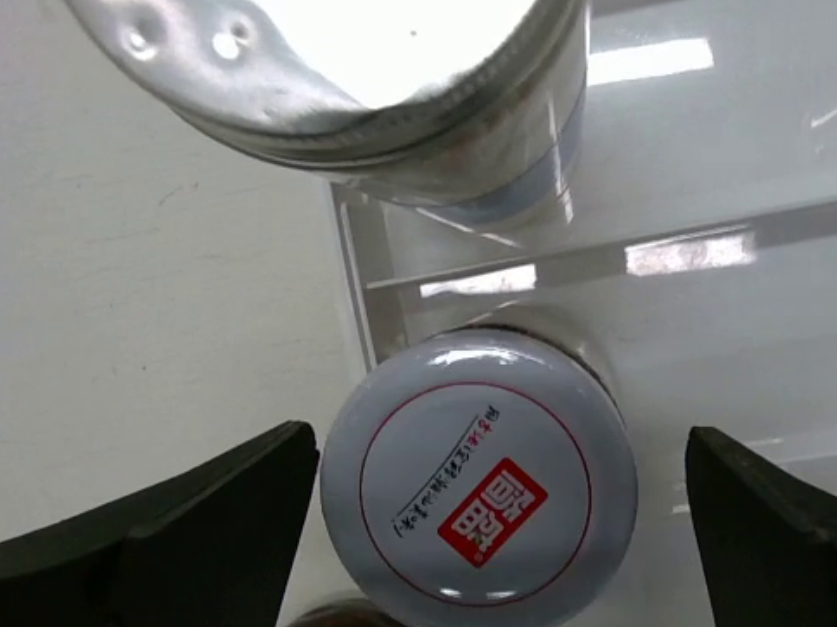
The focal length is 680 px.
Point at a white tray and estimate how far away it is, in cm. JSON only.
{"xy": [813, 244], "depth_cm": 21.1}
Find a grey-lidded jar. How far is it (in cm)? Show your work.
Position in the image: (478, 482)
Edges: (330, 535), (626, 436)
Span in the image = √((626 − 330)² + (535 − 436)²) = 312 px
Real span ≈ 6.0 cm
Depth = focal length × real span ÷ span in the image = 680 × 6.0 ÷ 312 = 13.1 cm
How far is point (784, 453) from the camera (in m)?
0.22
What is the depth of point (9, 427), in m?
0.25
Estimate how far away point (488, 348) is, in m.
0.12
